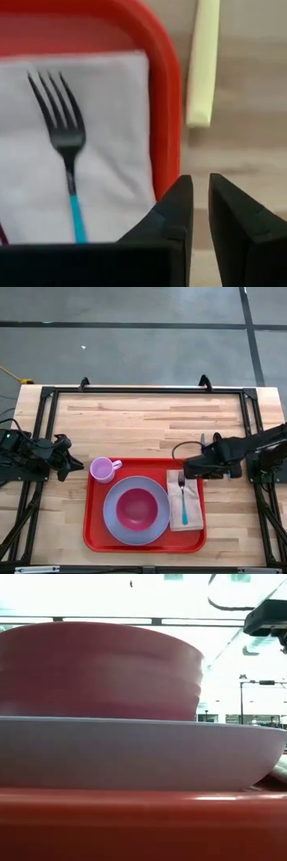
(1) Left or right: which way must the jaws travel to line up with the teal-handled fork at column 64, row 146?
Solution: Left
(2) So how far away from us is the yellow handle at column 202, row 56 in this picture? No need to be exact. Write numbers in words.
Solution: Eighteen centimetres
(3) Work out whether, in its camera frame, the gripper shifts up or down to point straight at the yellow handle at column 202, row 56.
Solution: Up
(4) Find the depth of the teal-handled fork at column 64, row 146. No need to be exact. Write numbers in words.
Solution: Nineteen centimetres
